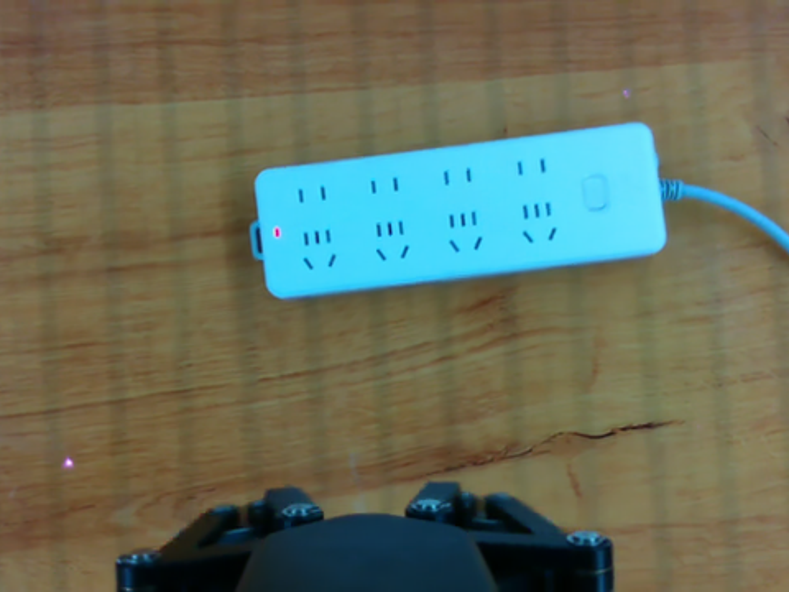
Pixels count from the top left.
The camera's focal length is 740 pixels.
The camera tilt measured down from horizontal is 87°.
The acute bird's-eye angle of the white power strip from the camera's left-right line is 7°.
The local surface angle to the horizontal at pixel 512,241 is 0°.
